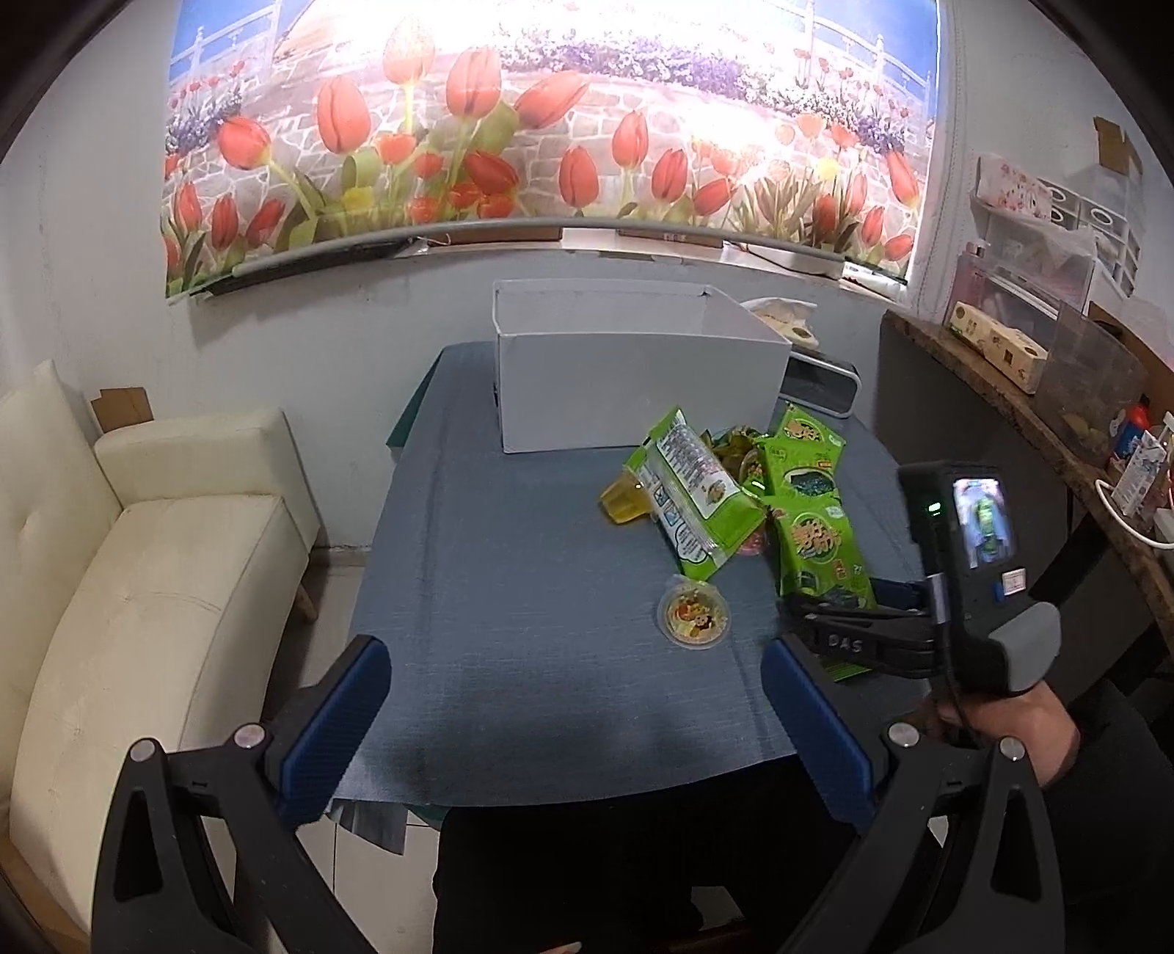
Not the pixel distance, the real one: how far is the jelly cup at [694, 613] from the white box at [639, 368]? Round it.
Answer:
23 cm
Before the grasp: does the jelly cup at [694, 613] fit within a 8 cm grip aperture? True or false?
Answer:
true
Which lies at the greater depth: the jelly cup at [694, 613] or the white box at [639, 368]?
Answer:
the white box
